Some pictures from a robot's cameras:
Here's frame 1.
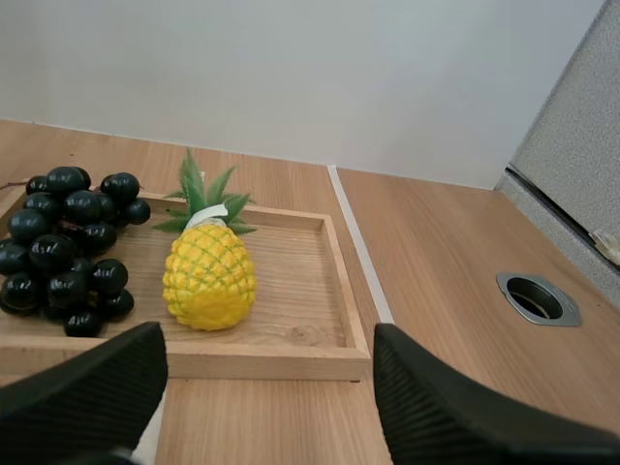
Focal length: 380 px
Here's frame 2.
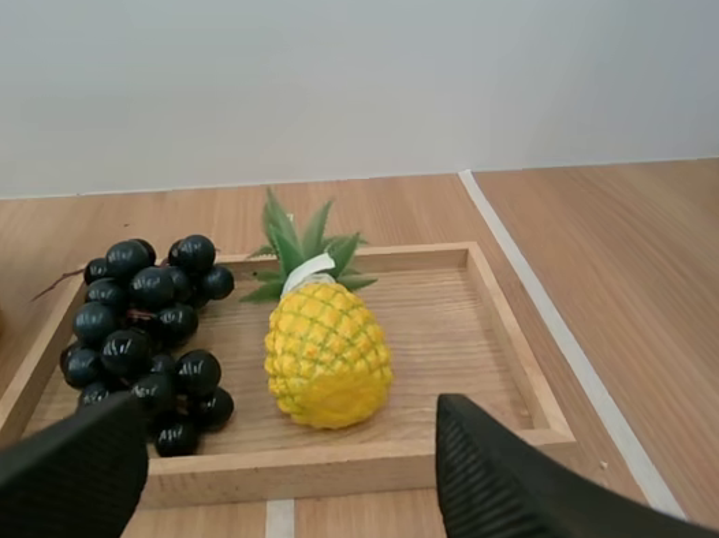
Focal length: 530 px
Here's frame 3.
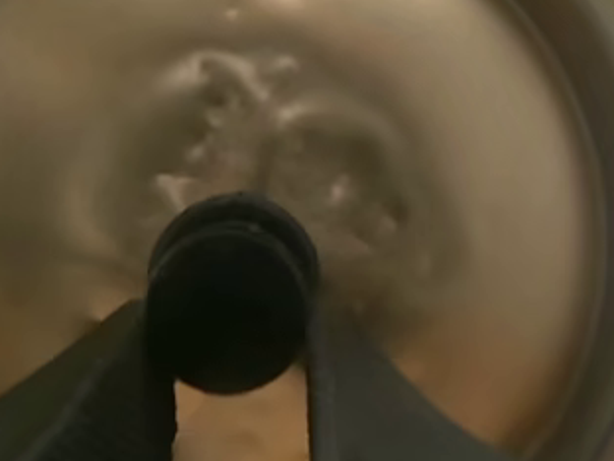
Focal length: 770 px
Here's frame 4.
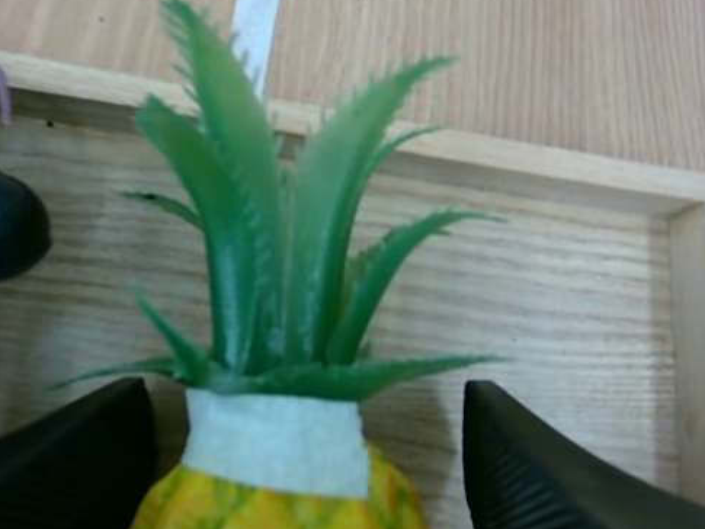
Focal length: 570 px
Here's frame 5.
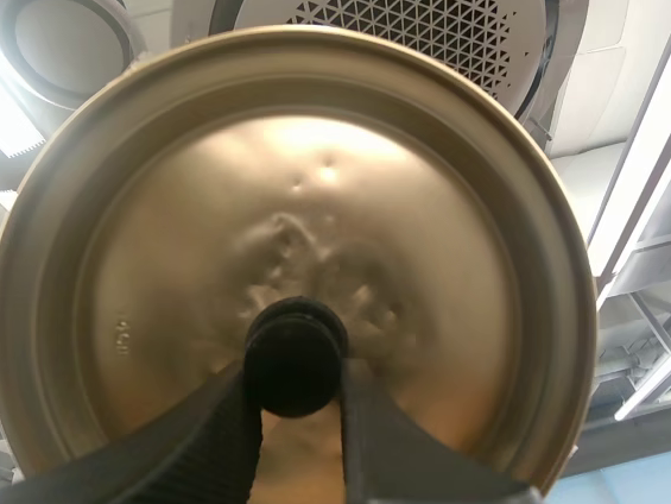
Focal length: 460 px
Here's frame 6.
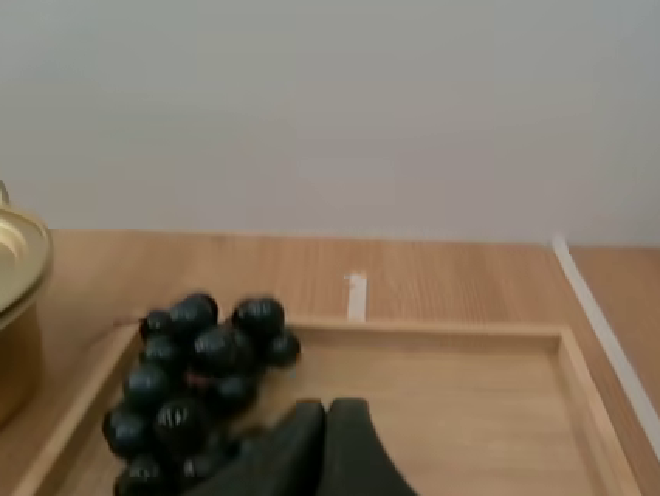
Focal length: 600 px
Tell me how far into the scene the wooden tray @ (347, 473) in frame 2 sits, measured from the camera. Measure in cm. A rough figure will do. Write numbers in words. Twenty-two centimetres.
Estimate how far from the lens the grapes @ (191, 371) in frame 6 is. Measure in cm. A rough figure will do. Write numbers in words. Twenty-eight centimetres.
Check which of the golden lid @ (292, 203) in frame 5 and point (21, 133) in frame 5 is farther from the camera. Point (21, 133) in frame 5.
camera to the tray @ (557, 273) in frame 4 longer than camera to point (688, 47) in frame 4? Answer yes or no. No.
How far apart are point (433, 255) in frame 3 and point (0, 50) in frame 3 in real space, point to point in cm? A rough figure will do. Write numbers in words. Nine centimetres.
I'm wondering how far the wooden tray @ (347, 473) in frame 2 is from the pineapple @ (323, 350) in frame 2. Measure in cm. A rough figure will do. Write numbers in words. Five centimetres.
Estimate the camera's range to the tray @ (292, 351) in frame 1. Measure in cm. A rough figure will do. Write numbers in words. Twenty-three centimetres.
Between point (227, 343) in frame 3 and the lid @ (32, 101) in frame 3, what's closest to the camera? Point (227, 343) in frame 3.
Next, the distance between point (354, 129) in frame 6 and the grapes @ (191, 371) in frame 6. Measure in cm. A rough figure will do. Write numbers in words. Twenty-five centimetres.
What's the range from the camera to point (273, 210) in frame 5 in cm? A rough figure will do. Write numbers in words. Fifteen centimetres.
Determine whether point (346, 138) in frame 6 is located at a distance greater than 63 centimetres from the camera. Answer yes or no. No.
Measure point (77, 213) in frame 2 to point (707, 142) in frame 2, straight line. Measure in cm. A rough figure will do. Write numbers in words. Fifty-eight centimetres.
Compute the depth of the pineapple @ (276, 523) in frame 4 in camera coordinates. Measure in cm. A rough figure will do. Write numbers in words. Eight centimetres.
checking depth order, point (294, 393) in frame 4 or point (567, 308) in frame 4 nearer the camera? Point (294, 393) in frame 4.
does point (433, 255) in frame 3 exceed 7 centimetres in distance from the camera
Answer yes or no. Yes.
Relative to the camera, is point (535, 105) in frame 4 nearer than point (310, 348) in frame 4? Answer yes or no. No.
